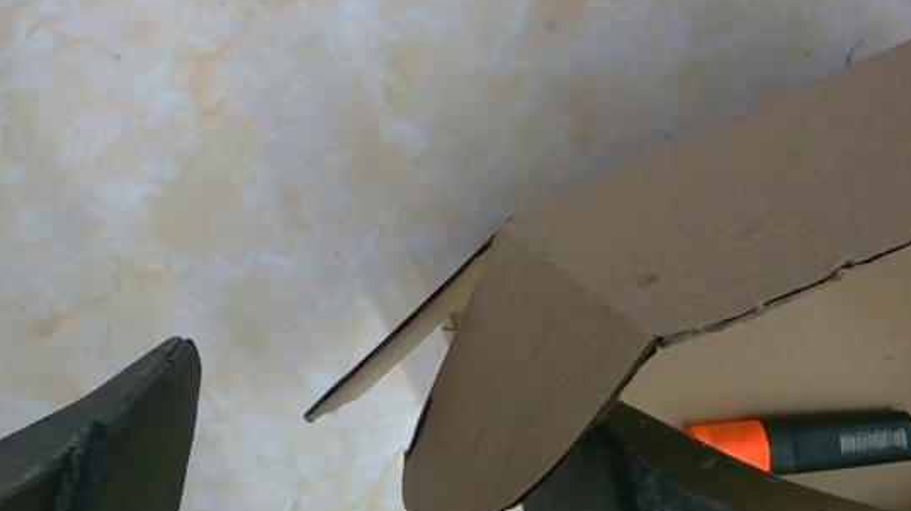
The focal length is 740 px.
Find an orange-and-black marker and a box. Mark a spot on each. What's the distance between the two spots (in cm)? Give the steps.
Orange-and-black marker: at (791, 443), depth ≈ 34.3 cm
Box: at (886, 314), depth ≈ 36.3 cm
Difference in the image plane ≈ 8.5 cm
Depth difference = 36.3 - 34.3 = 2.0 cm
Total distance = √(difference in the image plane² + depth difference²) = √(8.5² + 2.0²) = 8.7 cm
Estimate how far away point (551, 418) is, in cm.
10.6
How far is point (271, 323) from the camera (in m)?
0.378
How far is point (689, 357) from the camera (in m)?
0.366
